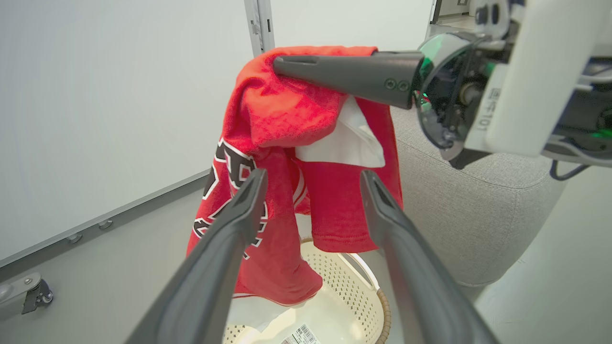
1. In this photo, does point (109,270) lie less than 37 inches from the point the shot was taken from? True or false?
true
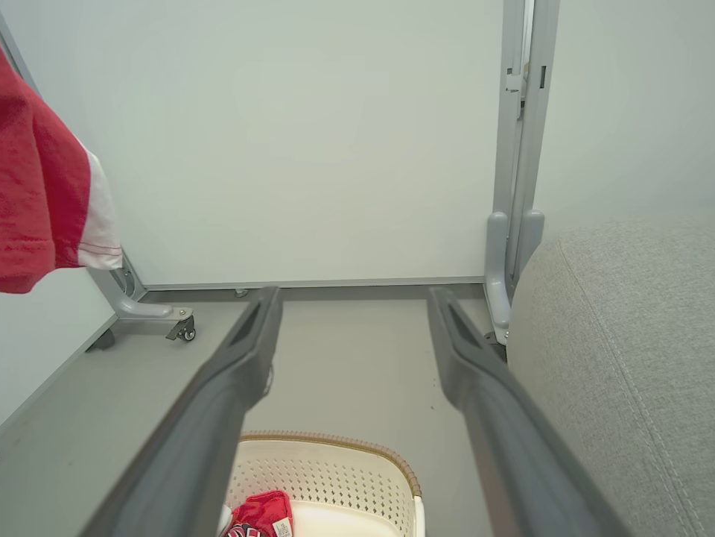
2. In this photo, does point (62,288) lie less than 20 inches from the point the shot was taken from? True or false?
false
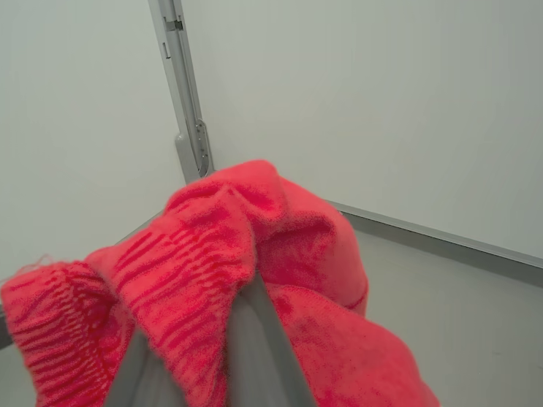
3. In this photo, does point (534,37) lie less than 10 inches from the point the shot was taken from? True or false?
false
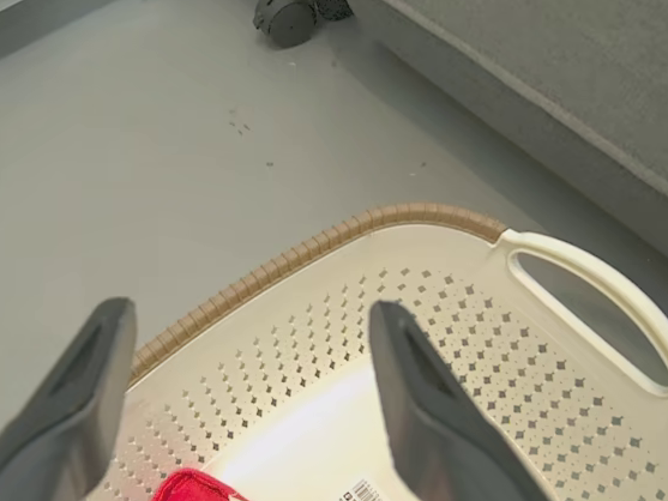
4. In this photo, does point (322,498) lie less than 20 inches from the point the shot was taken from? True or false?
true
